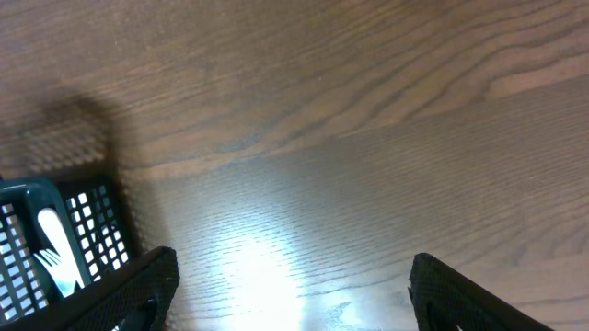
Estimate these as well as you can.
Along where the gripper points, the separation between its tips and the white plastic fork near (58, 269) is 17.4 cm.
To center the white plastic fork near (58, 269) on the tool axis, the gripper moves 25.8 cm to the left and 17.0 cm down.
